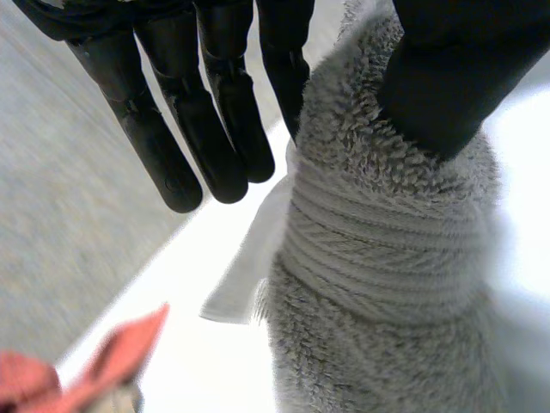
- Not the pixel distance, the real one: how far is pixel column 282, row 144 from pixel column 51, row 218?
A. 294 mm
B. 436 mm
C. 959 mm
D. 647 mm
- B. 436 mm
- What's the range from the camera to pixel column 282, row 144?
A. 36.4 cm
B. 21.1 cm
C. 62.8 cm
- C. 62.8 cm
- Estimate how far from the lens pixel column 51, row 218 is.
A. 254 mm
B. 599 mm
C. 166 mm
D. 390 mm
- B. 599 mm
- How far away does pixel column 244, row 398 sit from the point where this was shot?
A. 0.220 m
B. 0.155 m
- A. 0.220 m
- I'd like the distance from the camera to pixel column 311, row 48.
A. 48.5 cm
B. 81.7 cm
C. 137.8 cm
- B. 81.7 cm
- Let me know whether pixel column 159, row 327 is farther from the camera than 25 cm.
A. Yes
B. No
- A. Yes
